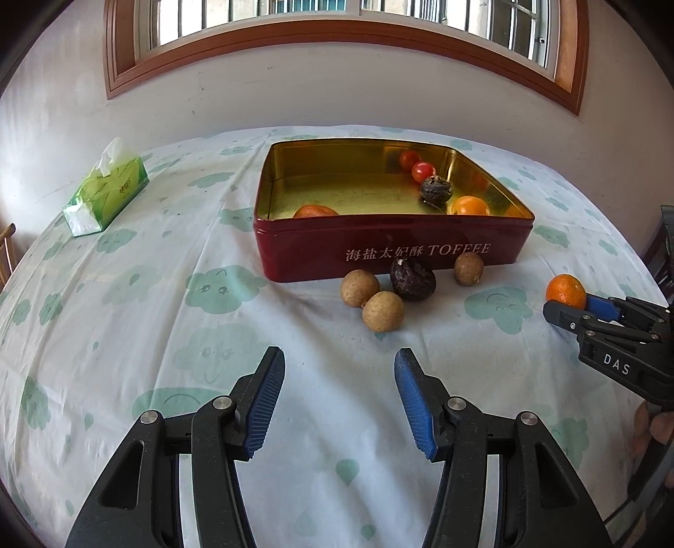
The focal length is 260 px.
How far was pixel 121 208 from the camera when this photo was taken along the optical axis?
0.262m

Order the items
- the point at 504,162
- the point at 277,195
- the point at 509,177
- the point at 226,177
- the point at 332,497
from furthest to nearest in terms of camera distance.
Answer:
the point at 504,162, the point at 509,177, the point at 226,177, the point at 277,195, the point at 332,497

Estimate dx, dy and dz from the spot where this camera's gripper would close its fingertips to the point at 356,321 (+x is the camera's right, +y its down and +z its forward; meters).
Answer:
(0.011, -0.012, 0.032)

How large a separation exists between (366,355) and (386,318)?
2.5 centimetres

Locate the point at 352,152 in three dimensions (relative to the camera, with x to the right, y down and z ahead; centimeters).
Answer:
(1.6, -16.2, 28.6)

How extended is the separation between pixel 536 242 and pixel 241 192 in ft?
1.163

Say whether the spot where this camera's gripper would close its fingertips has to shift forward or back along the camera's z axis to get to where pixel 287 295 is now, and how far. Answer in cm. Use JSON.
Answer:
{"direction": "forward", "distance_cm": 4.4}

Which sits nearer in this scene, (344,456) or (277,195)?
(344,456)

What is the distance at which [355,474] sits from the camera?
10.0cm

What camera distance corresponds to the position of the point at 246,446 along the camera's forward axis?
6.1 centimetres

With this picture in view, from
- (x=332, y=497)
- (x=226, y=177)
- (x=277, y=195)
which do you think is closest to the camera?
(x=332, y=497)

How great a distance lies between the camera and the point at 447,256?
188mm

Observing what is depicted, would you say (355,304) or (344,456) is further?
(355,304)

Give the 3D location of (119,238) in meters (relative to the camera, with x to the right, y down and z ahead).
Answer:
(-0.260, -0.055, 0.220)

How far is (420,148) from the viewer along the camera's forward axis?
0.949 feet

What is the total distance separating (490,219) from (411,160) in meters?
0.176

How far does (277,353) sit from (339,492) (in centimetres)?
7.5

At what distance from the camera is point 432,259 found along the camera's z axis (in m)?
0.188

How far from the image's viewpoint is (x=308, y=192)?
272 mm

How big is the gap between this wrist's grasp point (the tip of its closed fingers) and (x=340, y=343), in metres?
0.021

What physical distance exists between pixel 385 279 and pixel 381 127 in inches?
17.67

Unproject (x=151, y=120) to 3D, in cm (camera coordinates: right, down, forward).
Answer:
(-56.8, -49.8, 50.5)

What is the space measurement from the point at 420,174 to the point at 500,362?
0.237 meters

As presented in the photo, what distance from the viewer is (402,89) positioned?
1.681 ft

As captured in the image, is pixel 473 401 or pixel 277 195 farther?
pixel 277 195

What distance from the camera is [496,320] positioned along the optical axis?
0.165 metres

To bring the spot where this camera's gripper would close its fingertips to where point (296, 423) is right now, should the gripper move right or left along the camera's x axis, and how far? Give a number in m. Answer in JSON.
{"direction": "left", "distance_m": 0.021}
